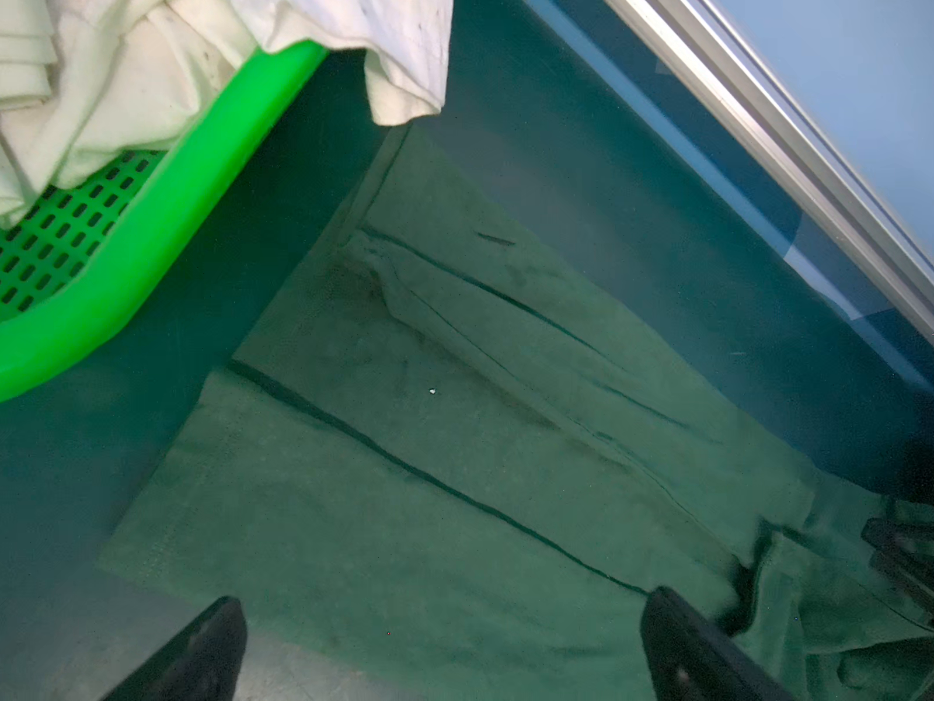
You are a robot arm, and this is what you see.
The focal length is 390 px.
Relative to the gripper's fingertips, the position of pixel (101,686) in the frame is lower.
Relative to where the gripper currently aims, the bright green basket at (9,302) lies 18.0 centimeters left and 3.6 centimeters up.
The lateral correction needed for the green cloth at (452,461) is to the right.
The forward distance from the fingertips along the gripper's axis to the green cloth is 12.6 centimeters.
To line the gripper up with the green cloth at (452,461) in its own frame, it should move 1.1 centimeters right and 6.7 centimeters down.
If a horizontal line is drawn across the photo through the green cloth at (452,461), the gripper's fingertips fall below it.
